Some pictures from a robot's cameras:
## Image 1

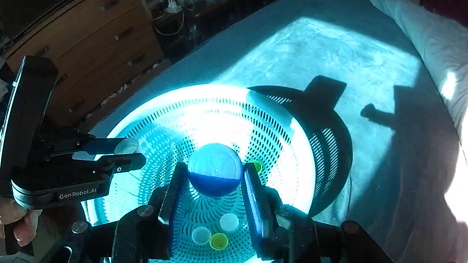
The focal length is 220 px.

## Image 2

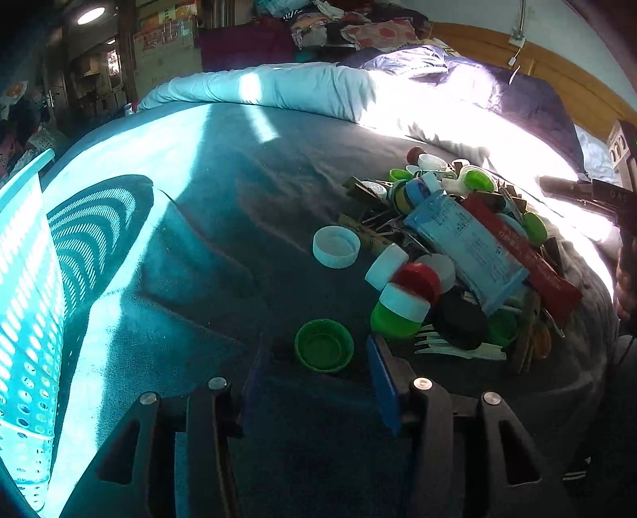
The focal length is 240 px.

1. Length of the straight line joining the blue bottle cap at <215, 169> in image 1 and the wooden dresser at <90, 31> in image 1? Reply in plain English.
The distance separating the blue bottle cap at <215, 169> in image 1 and the wooden dresser at <90, 31> in image 1 is roughly 113.1 centimeters.
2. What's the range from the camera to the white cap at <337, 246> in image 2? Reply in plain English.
The z-distance from the camera to the white cap at <337, 246> in image 2 is 16.3 centimeters.
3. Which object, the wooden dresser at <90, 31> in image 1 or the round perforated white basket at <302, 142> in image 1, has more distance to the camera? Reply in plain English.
Of the wooden dresser at <90, 31> in image 1 and the round perforated white basket at <302, 142> in image 1, the more distant from the viewpoint is the wooden dresser.
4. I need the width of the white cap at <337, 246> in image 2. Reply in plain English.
The breadth of the white cap at <337, 246> in image 2 is about 3.2 centimeters.
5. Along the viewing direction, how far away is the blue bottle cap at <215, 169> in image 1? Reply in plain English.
The z-distance from the camera to the blue bottle cap at <215, 169> in image 1 is 11.1 centimeters.
